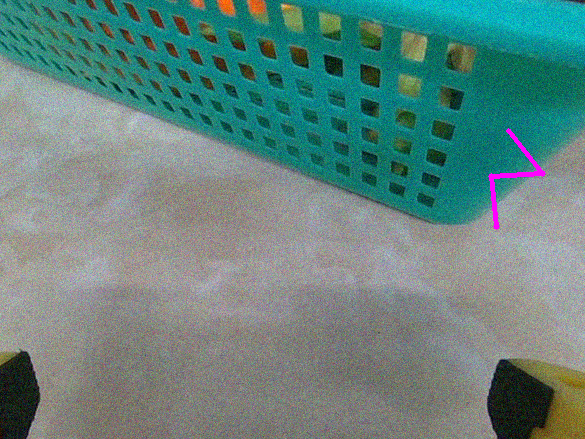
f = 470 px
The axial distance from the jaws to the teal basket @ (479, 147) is 0.050 m.
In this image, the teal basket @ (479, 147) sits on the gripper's right.
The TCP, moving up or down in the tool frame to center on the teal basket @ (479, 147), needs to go 0.032 m up.
